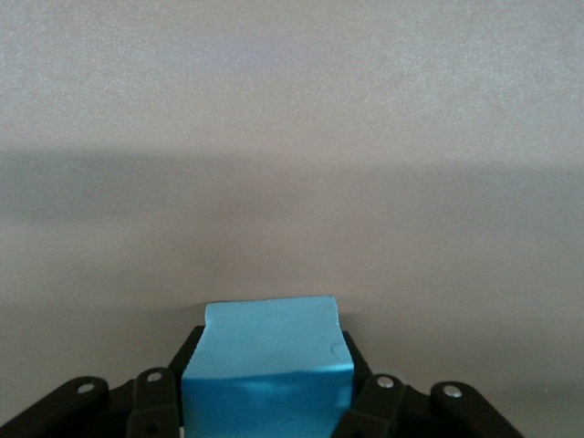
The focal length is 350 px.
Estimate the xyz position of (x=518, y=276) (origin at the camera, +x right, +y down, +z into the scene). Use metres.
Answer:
(0.107, 0.026, 0.168)

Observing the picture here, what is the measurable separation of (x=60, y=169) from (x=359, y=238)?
133mm

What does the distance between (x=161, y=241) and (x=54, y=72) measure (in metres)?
0.080

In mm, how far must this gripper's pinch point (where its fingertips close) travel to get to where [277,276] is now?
38

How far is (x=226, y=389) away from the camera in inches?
4.53

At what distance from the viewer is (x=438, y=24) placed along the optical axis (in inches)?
5.42

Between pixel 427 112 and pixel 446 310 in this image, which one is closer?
pixel 427 112

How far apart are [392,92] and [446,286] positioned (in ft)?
0.304

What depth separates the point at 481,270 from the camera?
0.166m

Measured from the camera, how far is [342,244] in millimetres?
161

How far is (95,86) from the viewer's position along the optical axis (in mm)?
141

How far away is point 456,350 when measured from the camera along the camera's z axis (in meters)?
0.178

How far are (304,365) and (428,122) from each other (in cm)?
10.8

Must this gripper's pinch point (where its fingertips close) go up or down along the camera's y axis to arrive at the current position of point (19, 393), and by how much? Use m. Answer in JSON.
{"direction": "down", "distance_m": 0.025}

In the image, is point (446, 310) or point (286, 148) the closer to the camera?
point (286, 148)

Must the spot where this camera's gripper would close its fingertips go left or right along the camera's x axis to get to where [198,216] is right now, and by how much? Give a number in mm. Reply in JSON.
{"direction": "left", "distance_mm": 32}

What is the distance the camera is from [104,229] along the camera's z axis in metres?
0.157

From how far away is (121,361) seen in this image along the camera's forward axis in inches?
6.93

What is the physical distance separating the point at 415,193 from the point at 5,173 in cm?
17.8

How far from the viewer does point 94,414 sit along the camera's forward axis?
0.102 m

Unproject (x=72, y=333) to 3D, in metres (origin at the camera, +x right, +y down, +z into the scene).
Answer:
(-0.109, 0.054, 0.171)

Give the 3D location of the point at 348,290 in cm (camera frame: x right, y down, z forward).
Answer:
(2.5, 3.2, 16.8)

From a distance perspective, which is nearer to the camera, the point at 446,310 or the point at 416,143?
the point at 416,143

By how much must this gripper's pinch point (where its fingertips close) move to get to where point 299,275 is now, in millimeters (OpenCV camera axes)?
(13, -38, 1)

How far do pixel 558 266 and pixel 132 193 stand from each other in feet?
0.654
